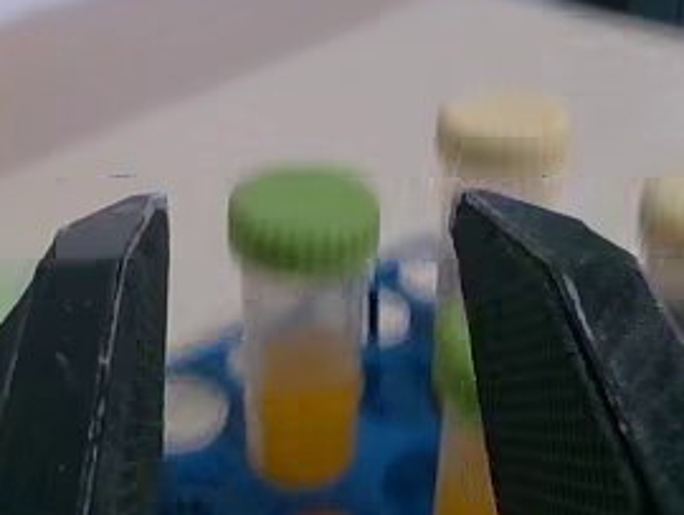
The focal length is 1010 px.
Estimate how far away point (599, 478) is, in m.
0.066
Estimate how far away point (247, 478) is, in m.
0.249
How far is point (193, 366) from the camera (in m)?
0.288
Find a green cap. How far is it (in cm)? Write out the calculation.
Position in the image: (300, 219)
Opposite edges: (229, 223), (378, 223)
Size in the image = 378 - 229 = 149 px
Actual size ≈ 3.2 cm
Depth = focal length · actual size / size in the image = 1010 · 3.2 / 149 = 21.7 cm
